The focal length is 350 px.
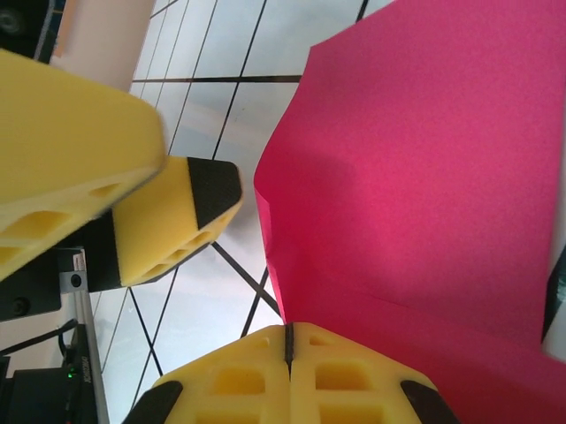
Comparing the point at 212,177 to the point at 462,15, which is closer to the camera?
the point at 462,15

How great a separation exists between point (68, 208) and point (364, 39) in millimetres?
123

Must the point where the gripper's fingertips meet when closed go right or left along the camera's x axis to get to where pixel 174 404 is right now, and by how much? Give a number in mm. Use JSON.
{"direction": "left", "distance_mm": 20}

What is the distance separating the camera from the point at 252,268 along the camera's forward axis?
0.171 m

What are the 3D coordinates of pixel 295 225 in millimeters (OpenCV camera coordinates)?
(5, 4, 142)

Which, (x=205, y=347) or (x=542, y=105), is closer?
(x=542, y=105)

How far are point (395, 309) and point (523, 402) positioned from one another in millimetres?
37

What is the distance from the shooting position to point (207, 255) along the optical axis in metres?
0.213

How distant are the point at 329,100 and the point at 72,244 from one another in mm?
120

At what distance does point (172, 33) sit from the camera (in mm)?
407

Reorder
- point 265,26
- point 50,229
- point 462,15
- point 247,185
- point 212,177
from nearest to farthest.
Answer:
point 50,229 → point 462,15 → point 212,177 → point 247,185 → point 265,26

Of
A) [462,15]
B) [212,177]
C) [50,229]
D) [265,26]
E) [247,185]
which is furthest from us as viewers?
[265,26]

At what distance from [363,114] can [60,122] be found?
10.0 centimetres

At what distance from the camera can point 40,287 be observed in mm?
123

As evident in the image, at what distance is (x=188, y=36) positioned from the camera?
345mm

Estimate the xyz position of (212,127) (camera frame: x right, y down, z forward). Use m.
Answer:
(-0.050, -0.062, 0.247)

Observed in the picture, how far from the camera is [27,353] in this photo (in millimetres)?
644

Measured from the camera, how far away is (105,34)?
1.791ft

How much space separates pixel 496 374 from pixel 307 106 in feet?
0.406

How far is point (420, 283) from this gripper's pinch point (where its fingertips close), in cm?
4.1

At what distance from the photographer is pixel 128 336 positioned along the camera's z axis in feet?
1.003

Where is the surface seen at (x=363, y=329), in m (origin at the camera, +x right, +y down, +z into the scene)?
(0.026, 0.036, 0.110)

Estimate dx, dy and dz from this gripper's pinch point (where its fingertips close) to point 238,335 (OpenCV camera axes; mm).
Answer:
(-24, 24, 76)

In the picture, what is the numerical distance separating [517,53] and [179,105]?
283 millimetres

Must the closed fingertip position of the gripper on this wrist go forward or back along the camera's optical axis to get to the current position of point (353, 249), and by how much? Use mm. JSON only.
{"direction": "forward", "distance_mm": 29}

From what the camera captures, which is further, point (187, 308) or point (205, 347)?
point (187, 308)

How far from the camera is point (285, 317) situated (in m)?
0.128
